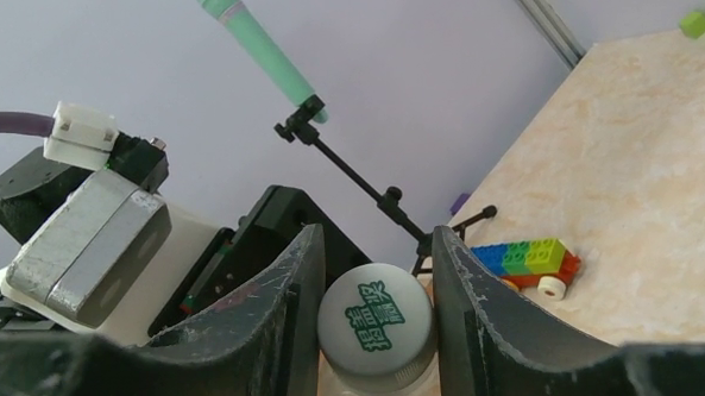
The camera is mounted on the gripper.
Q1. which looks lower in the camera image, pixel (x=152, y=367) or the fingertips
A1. pixel (x=152, y=367)

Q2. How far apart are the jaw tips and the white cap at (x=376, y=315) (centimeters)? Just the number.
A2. 3.2

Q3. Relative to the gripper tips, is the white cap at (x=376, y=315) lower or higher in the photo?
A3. lower

